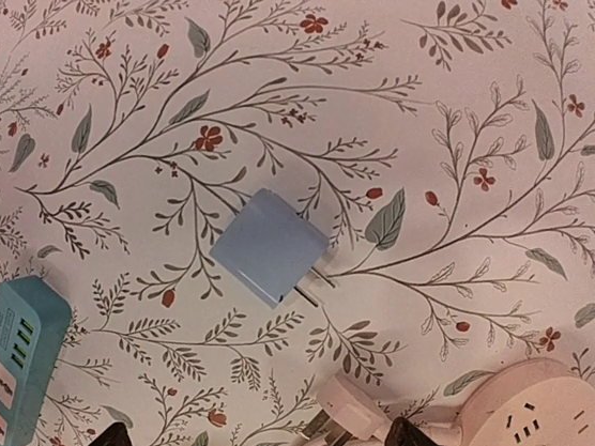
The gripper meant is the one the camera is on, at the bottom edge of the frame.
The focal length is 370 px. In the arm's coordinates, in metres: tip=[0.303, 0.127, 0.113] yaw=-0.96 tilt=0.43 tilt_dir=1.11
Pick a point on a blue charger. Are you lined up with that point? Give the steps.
Blue charger: at (269, 260)
Going straight down, the gripper lands at: (297, 340)
Offset right in the picture ≈ -0.009 m
Offset up in the picture ≈ 0.046 m
Picture right, in the arm's axes = (cos(yaw), sin(yaw)) = (cos(-0.96), sin(-0.96)) = (0.574, -0.819)
Picture up, in the arm's axes = (-sin(yaw), cos(yaw)) = (0.819, 0.574)
Move = offset right × picture right + offset up × picture up = -0.009 × (0.574, -0.819) + 0.046 × (0.819, 0.574) = (0.033, 0.034) m
New position = tip + move = (0.303, 0.127) + (0.033, 0.034) = (0.336, 0.161) m
Distance to move = √(0.033² + 0.034²) = 0.047 m
Lined up (within 0.02 m)? 0.047 ≥ 0.02, so no
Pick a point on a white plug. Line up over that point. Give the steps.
White plug: at (349, 405)
Going straight down, the gripper lands at: (297, 340)
Offset right in the picture ≈ 0.028 m
Offset up in the picture ≈ -0.022 m
Picture right, in the arm's axes = (cos(yaw), sin(yaw)) = (cos(-0.96), sin(-0.96)) = (0.574, -0.819)
Picture up, in the arm's axes = (-sin(yaw), cos(yaw)) = (0.819, 0.574)
Move = offset right × picture right + offset up × picture up = 0.028 × (0.574, -0.819) + (-0.022) × (0.819, 0.574) = (-0.002, -0.036) m
New position = tip + move = (0.303, 0.127) + (-0.002, -0.036) = (0.301, 0.091) m
Distance to move = √((-0.002)² + (-0.036)²) = 0.036 m
Lined up to begin with (within 0.02 m)? 0.036 ≥ 0.02, so no
